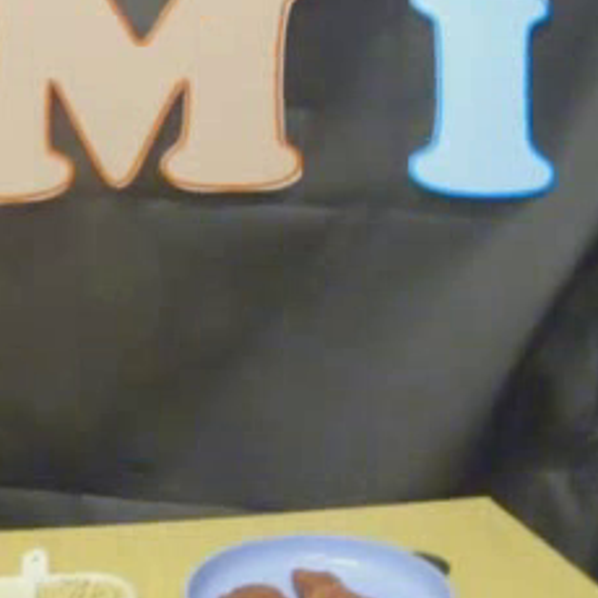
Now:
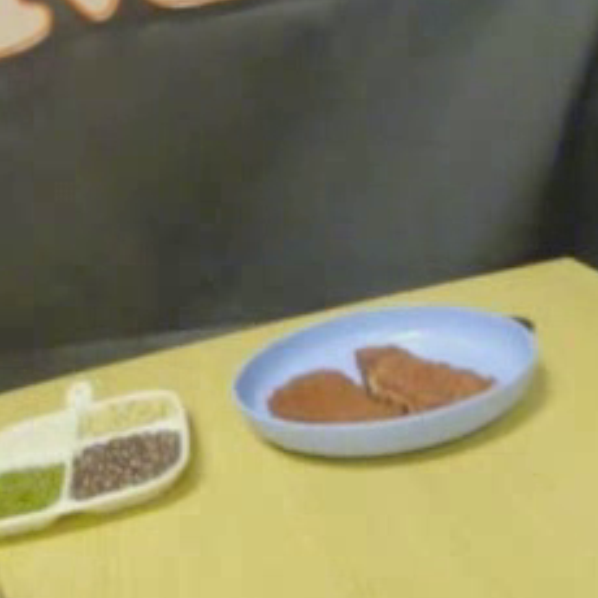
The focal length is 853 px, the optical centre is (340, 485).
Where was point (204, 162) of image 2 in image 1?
[177, 346]
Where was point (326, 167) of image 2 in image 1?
[286, 372]
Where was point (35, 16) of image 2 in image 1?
[58, 169]
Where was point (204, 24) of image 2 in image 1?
[208, 212]
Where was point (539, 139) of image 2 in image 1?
[484, 382]
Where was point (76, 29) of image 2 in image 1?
[92, 190]
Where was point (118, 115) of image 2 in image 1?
[108, 282]
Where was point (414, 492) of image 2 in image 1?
out of view
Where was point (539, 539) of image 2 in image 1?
out of view
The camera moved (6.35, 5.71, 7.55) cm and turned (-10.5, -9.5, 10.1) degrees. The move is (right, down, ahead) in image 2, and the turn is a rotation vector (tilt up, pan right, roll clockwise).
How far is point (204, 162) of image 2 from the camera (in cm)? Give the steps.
Match in image 1: (177, 346)
Lens distortion: too large to triangulate
Depth ~ 75.9 cm
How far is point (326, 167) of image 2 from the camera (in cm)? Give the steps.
Match in image 1: (286, 372)
Lens distortion: too large to triangulate
Depth ~ 77.4 cm
